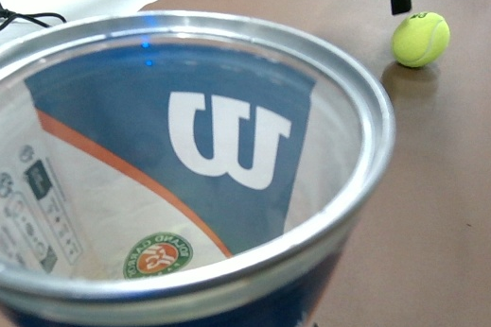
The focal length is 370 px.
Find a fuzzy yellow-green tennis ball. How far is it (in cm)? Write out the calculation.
Pixel: (421, 38)
Edge pixels: (402, 21), (437, 56)
Span in the image = √((437 - 402)² + (56 - 21)²) = 49 px
Actual span ≈ 6.5 cm
Distance = focal length × actual span / span in the image = 370 × 6.5 / 49 = 49.1 cm
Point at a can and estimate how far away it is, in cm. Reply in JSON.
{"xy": [149, 181], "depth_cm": 17.3}
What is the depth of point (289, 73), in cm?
12.8
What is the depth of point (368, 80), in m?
0.108
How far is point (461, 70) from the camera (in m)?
0.491
